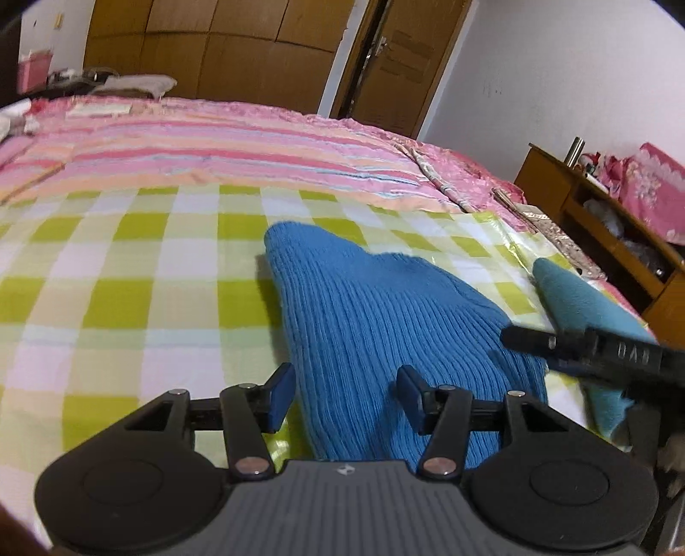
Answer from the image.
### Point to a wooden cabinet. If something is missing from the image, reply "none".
(599, 222)

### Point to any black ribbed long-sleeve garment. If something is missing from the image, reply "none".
none

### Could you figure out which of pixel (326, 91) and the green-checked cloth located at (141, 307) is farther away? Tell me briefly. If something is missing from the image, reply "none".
I'd go with pixel (326, 91).

